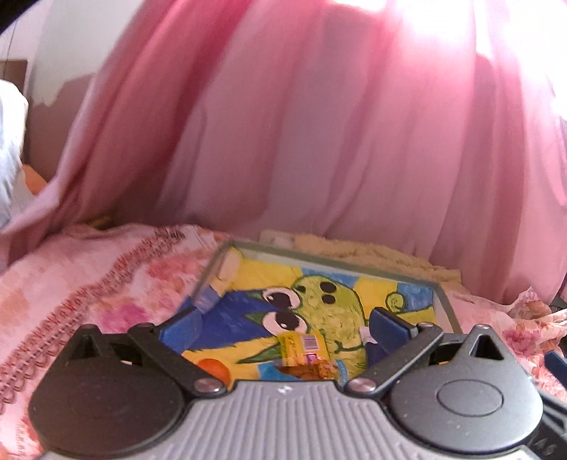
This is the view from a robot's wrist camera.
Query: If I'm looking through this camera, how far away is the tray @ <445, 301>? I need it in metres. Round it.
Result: 0.35 metres.
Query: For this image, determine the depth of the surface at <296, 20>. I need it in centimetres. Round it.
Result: 34 centimetres.
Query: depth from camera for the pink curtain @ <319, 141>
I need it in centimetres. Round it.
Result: 50 centimetres.
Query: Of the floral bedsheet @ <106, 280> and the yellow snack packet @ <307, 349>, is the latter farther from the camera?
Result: No.
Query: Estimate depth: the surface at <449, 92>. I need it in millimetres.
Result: 358 millimetres.
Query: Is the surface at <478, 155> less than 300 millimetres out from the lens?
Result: No.
